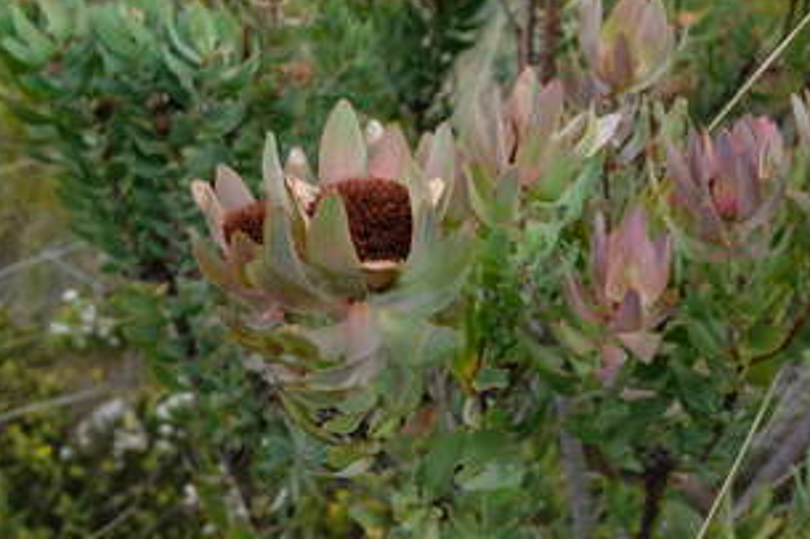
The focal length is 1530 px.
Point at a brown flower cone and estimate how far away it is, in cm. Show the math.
Location: (375, 216)
Endpoints: (351, 179), (402, 258)
Span in the image = sqrt((402 - 351)^2 + (258 - 179)^2) = 94 px
Physical span: about 4.1 cm
Distance = focal length * physical span / span in the image = 1530 * 4.1 / 94 = 66.7 cm
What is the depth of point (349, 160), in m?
0.70
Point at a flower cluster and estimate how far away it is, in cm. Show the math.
Location: (338, 253)
Endpoints: (253, 349), (444, 131)
Span in the image = sqrt((444 - 253)^2 + (349 - 131)^2) = 290 px
Physical span: about 12.3 cm
Distance = focal length * physical span / span in the image = 1530 * 12.3 / 290 = 64.9 cm
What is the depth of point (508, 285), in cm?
72.4
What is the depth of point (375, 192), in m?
0.68
